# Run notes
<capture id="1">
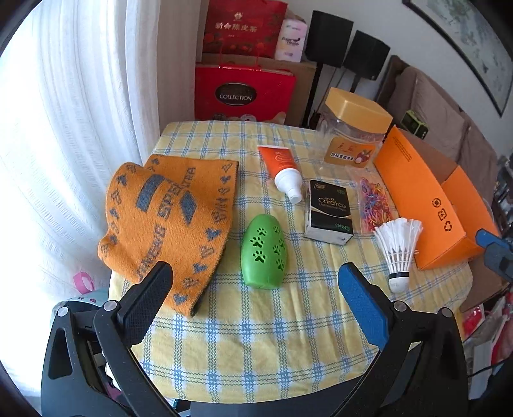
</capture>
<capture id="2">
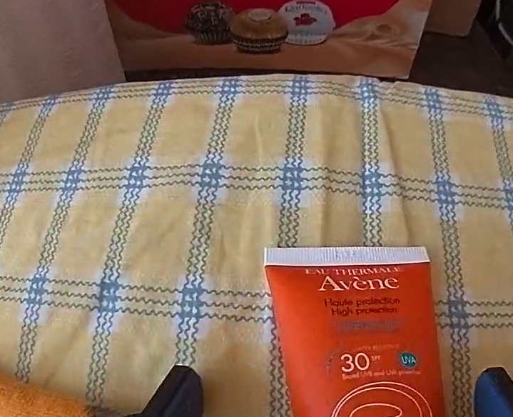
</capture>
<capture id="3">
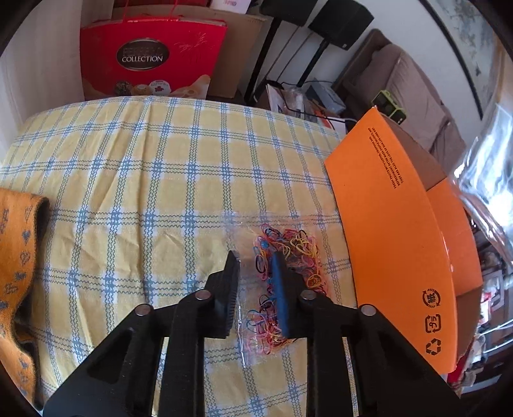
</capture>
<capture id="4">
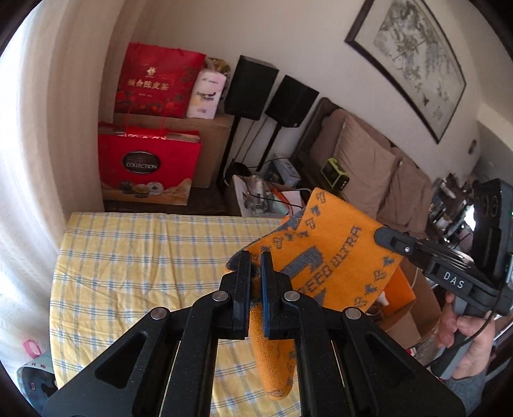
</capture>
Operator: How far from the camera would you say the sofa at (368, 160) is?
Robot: 97.3 cm
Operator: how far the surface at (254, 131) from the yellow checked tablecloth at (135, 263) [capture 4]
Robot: 89.0 cm
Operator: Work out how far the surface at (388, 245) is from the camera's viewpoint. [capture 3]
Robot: 13.0 cm
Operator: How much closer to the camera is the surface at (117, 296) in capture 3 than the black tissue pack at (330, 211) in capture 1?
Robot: 11.6 cm
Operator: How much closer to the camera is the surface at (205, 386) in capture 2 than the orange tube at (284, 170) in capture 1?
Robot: 11.6 cm
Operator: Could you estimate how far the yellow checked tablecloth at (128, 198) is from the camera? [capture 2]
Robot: 15.9 cm
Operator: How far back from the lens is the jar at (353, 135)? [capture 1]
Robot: 23.0 cm
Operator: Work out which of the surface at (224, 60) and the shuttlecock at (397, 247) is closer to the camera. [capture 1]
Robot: the shuttlecock at (397, 247)
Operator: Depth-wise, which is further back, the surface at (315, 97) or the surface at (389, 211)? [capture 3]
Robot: the surface at (315, 97)
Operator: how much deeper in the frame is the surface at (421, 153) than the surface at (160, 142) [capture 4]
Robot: 100.1 cm
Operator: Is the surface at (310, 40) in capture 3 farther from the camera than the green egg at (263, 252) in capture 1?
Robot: yes
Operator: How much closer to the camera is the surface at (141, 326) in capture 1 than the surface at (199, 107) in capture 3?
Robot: 13.2 cm
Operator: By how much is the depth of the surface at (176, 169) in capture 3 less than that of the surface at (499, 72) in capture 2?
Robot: 30.4 cm
